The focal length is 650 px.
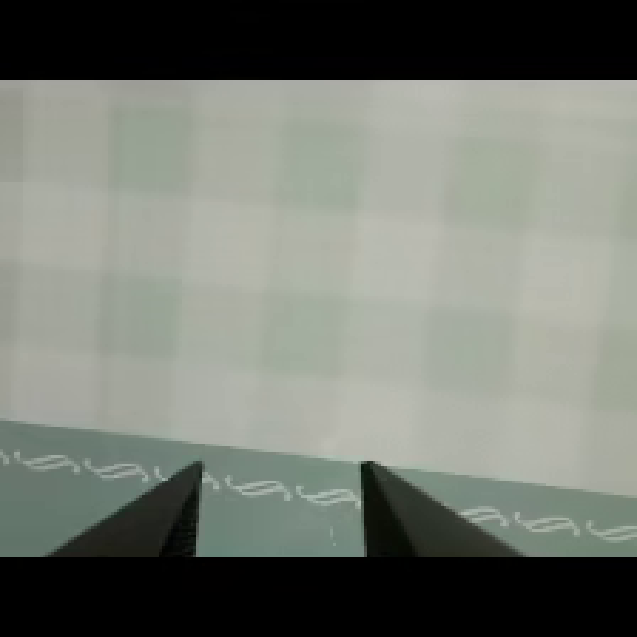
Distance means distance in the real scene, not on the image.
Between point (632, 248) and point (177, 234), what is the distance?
0.217m

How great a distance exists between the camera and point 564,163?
0.307 m

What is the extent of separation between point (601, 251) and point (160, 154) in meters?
0.216

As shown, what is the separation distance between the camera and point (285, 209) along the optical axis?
0.318 metres

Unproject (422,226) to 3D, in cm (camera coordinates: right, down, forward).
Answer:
(7.0, -6.2, 31.4)

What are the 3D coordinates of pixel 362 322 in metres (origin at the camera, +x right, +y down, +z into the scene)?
(0.042, -0.015, 0.321)

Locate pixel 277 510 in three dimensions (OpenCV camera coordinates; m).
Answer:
(0.000, 0.080, 0.333)

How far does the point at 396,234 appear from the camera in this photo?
316mm

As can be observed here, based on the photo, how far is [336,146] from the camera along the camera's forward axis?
312 mm

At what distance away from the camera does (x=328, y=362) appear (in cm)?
32.4

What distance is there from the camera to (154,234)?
323 mm

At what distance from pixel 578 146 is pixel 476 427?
141 millimetres

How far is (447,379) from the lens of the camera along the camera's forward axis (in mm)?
321

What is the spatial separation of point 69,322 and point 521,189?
230mm

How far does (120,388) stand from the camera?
0.330m

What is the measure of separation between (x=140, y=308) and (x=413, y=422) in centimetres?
14.8

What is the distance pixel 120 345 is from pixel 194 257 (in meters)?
0.058

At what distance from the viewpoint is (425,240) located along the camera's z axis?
315 millimetres
